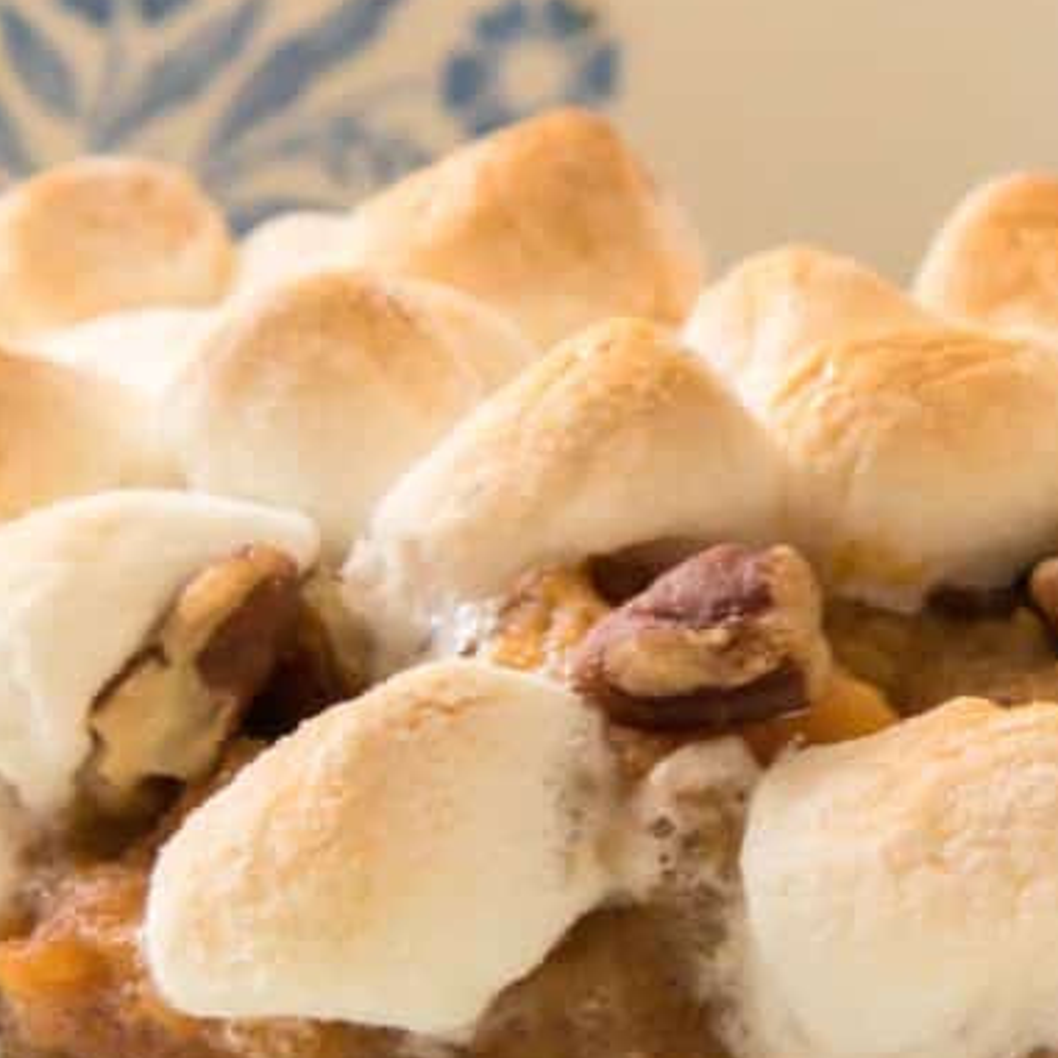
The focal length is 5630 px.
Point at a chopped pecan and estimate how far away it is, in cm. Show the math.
Position in the image: (193, 675)
Edges: (93, 803), (288, 555)
Size in the image = sqrt((288 - 93)**2 + (803 - 555)**2) = 315 px
True size ~ 1.3 cm
Depth = focal length * true size / size in the image = 5630 * 1.3 / 315 = 23.2 cm
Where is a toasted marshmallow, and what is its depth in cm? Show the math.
Position in the image: (388, 858)
Edges: (154, 973), (602, 750)
Size in the image = sqrt((602 - 154)**2 + (973 - 750)**2) = 500 px
True size ~ 1.9 cm
Depth = focal length * true size / size in the image = 5630 * 1.9 / 500 = 21.4 cm
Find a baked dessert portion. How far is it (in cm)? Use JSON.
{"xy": [881, 694], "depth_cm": 22.8}
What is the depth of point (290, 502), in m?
0.239
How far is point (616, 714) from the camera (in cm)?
22.1
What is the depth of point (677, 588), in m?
0.222
